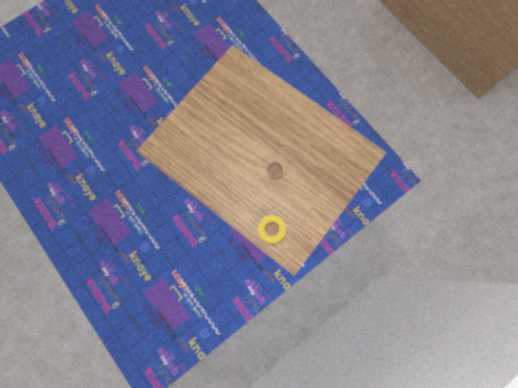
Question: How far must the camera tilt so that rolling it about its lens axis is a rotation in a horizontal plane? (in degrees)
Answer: 13

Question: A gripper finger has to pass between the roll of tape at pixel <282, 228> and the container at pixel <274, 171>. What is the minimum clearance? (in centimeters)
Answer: 8.4

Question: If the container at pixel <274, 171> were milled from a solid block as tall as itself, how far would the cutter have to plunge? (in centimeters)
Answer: 1.5

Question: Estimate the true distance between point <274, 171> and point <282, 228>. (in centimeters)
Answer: 13.1

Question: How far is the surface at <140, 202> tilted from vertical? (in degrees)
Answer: 90

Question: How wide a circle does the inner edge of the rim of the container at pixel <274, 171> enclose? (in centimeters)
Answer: 3.2

